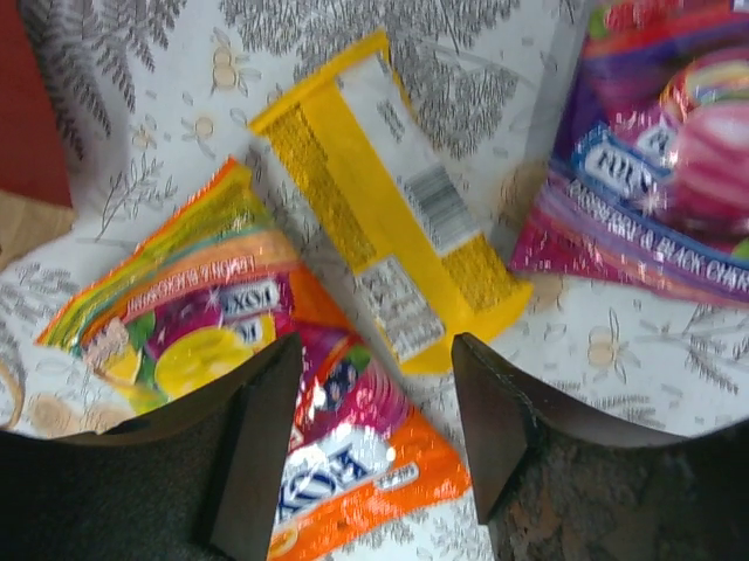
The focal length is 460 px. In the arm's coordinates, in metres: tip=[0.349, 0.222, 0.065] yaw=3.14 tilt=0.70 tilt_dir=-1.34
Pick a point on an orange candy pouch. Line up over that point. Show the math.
Orange candy pouch: at (217, 285)
Where the gripper would land: (396, 312)
Gap right in the picture ≈ -0.074 m
Gap up in the picture ≈ 0.011 m
Picture right, in the arm's axes = (cos(yaw), sin(yaw)) = (cos(3.14), sin(3.14)) = (-1.000, 0.002)
Picture up, in the arm's axes = (-sin(yaw), cos(yaw)) = (-0.002, -1.000)
Move = gap right × picture right + gap up × picture up = -0.074 × (-1.000, 0.002) + 0.011 × (-0.002, -1.000) = (0.074, -0.011) m
Goal = tip + move = (0.349, 0.222) + (0.074, -0.011) = (0.423, 0.211) m
Distance to move = √(0.074² + (-0.011)²) = 0.075 m
Lined up already (within 0.02 m)? 0.075 ≥ 0.02, so no
